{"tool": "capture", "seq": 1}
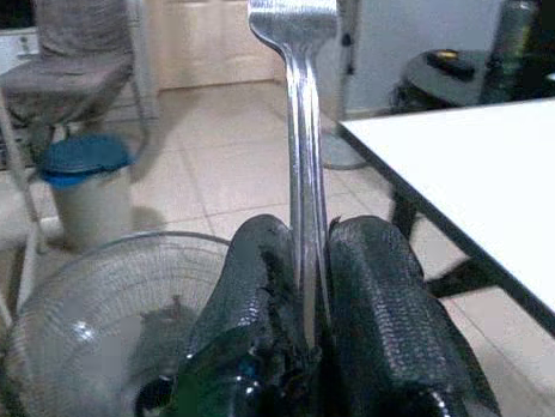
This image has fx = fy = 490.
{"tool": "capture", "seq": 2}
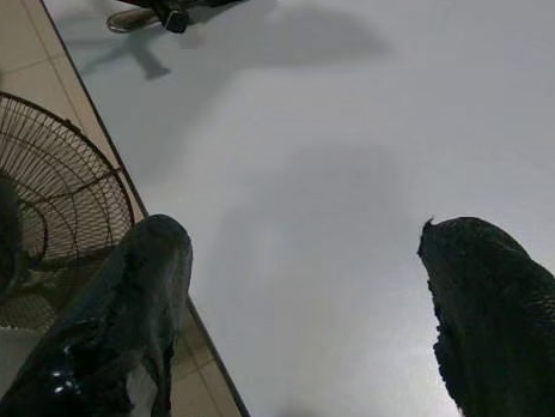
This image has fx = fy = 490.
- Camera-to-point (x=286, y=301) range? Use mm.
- Around 264 mm
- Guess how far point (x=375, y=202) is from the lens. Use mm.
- Around 295 mm
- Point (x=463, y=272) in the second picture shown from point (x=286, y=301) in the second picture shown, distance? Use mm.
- Around 184 mm
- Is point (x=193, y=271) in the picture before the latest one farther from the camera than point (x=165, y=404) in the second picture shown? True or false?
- True
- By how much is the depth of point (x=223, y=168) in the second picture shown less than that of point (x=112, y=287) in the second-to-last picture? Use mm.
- 337 mm
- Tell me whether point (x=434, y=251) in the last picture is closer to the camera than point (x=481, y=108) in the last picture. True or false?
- True
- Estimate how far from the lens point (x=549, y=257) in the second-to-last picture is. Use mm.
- Around 348 mm
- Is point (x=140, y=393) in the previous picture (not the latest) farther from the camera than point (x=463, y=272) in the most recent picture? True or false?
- True
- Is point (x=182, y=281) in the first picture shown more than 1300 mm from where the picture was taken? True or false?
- False
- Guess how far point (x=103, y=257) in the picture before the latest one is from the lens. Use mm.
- Around 637 mm
